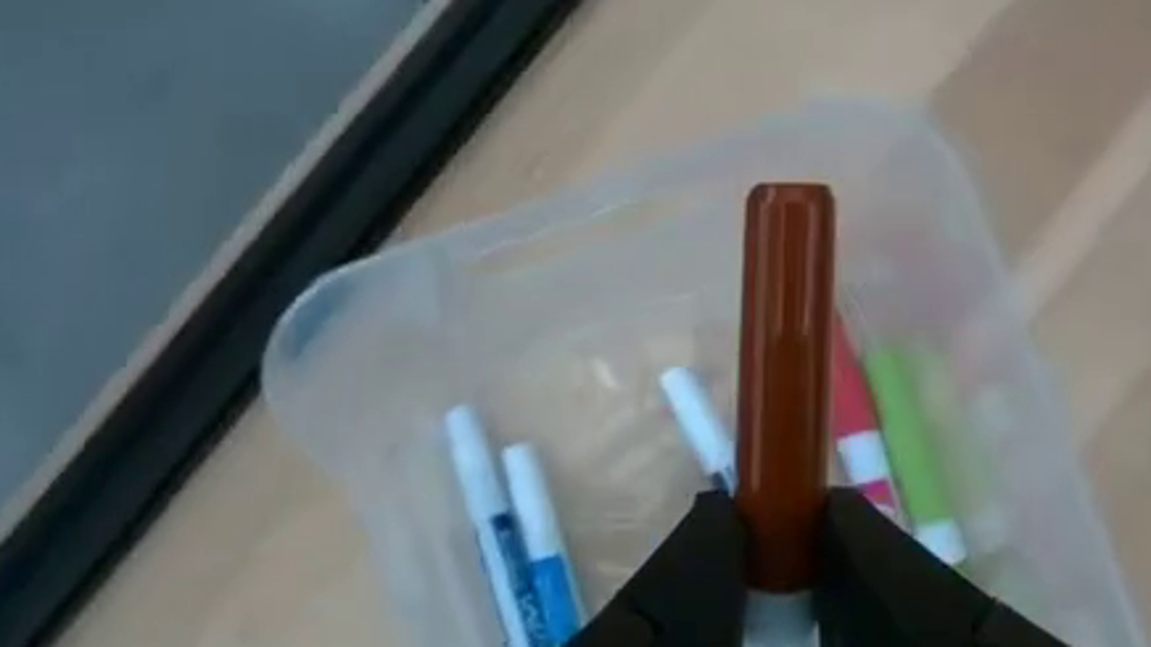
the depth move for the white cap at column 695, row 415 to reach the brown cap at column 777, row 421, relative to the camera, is closer
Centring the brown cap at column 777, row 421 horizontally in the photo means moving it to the left.
